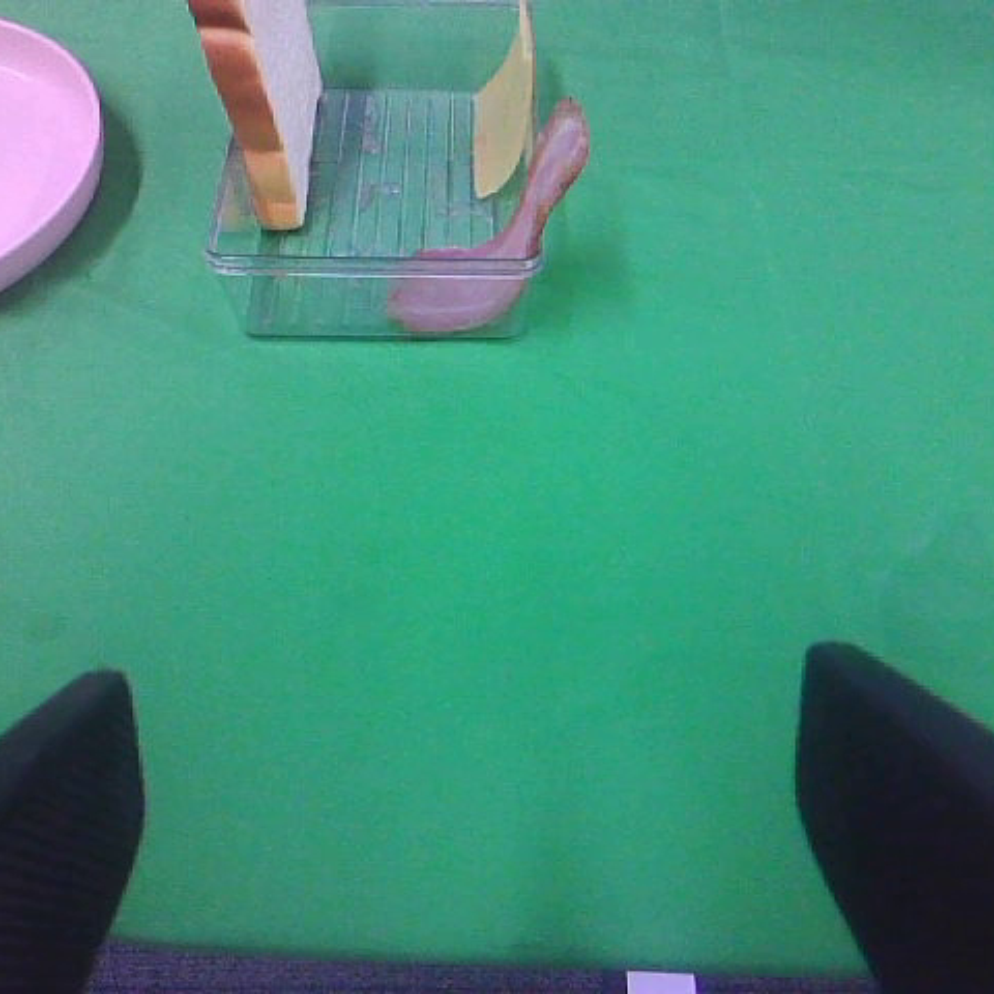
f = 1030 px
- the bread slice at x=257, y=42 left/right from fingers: left by 6.8 centimetres
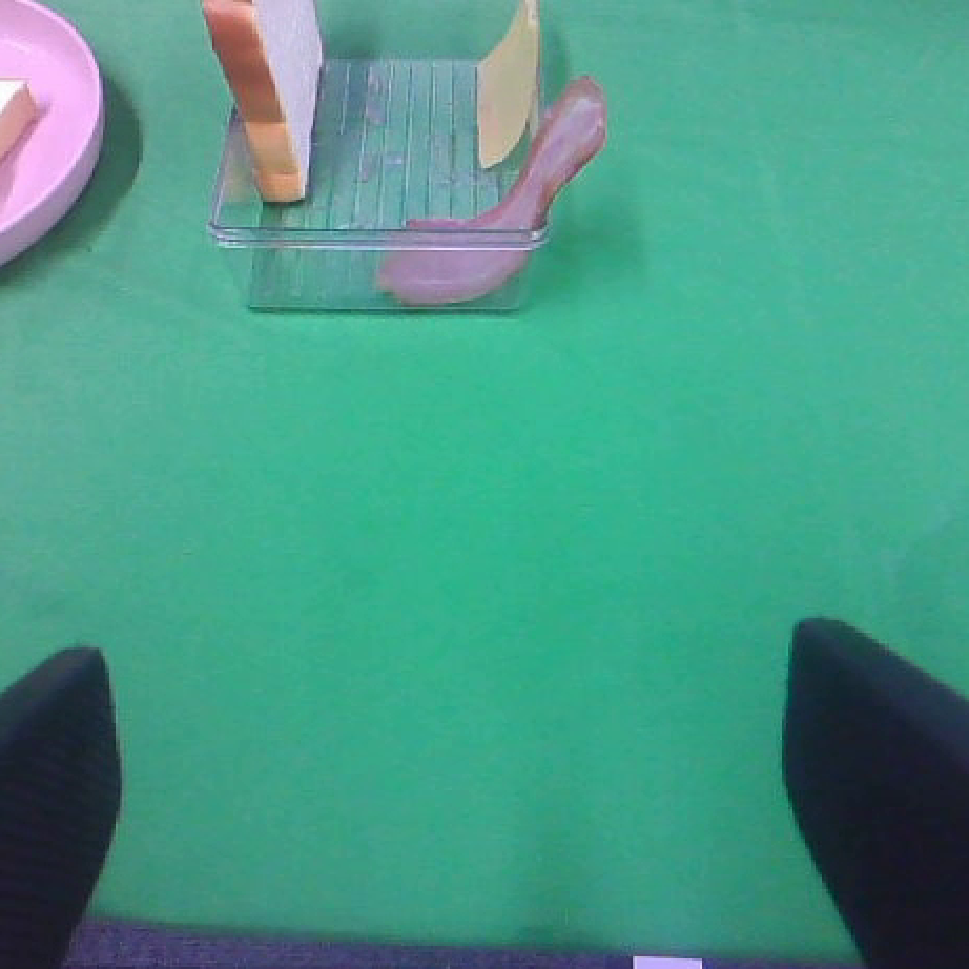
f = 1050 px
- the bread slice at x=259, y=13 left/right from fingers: left by 5.9 centimetres
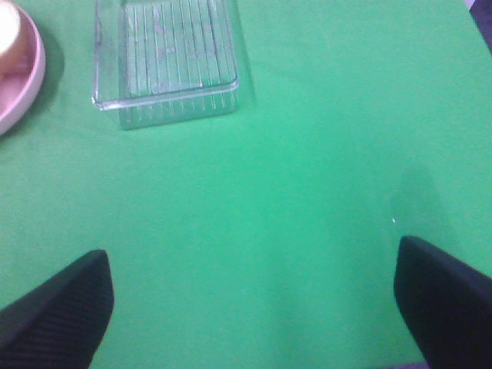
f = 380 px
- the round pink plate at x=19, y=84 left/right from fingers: left by 23.2 centimetres
